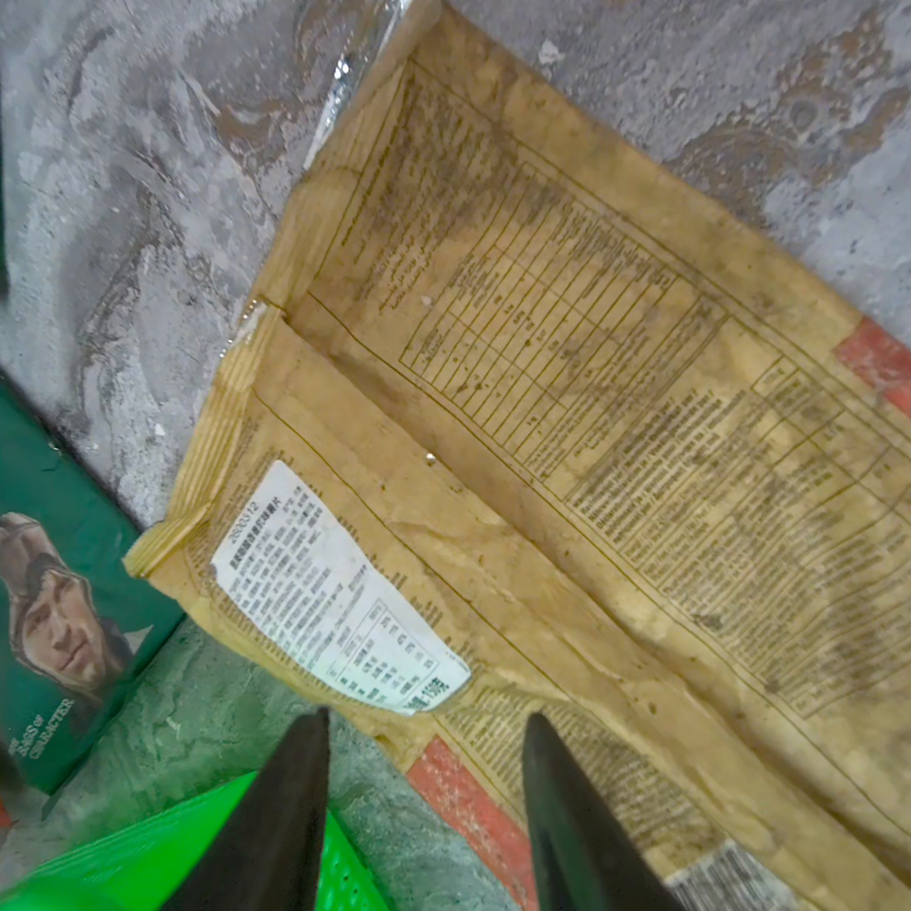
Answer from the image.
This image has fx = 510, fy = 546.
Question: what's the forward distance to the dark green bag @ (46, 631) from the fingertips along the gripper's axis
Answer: Approx. 14.2 cm.

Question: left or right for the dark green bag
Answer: Left.

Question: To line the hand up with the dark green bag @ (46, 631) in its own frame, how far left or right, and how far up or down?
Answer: 20.7 cm to the left, then 11.8 cm down.

